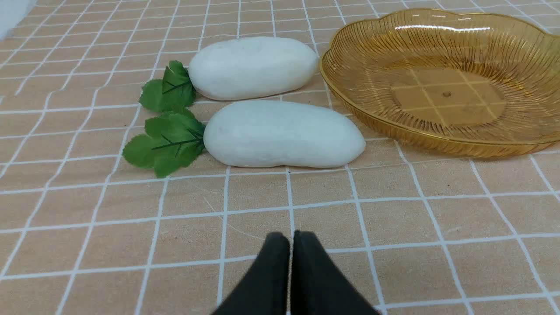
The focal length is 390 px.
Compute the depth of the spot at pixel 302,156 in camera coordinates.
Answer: ~0.300 m
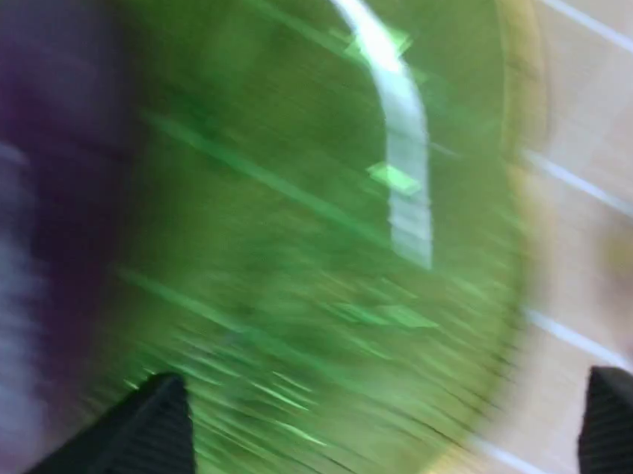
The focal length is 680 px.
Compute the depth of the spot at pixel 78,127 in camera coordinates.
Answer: ~0.181 m
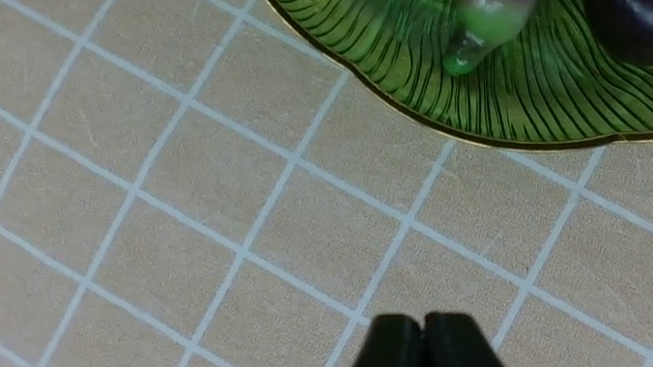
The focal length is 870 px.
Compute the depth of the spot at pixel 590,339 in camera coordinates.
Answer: ~0.316 m
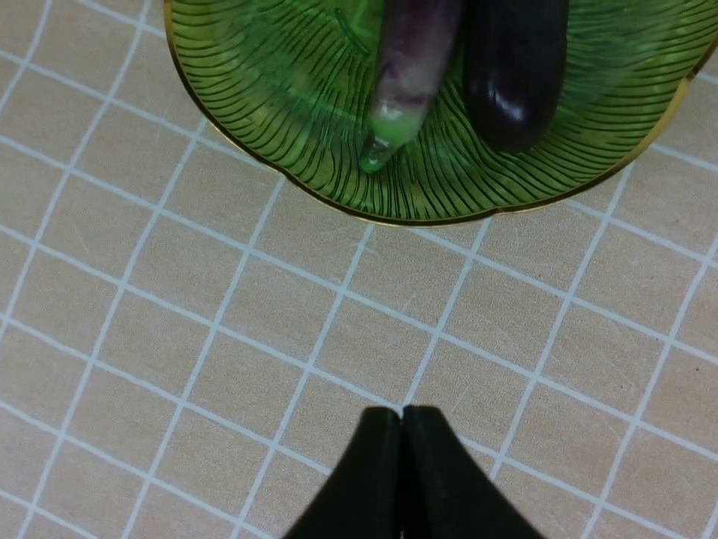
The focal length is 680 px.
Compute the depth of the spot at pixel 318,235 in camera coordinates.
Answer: ~0.329 m
